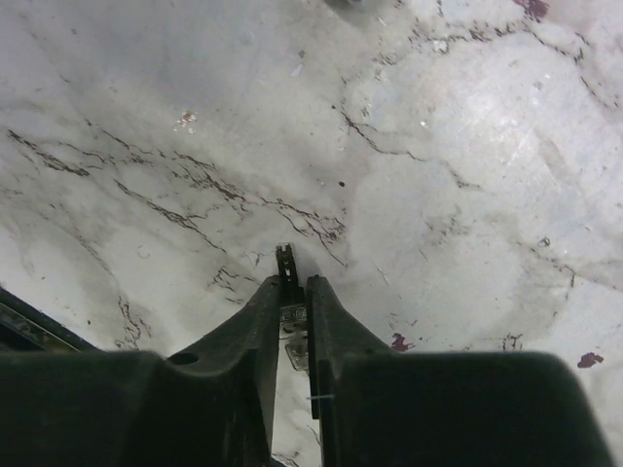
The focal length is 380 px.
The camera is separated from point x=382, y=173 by 5.2 inches.
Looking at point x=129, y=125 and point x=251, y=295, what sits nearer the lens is point x=129, y=125.
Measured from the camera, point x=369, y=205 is 5.4 inches away.
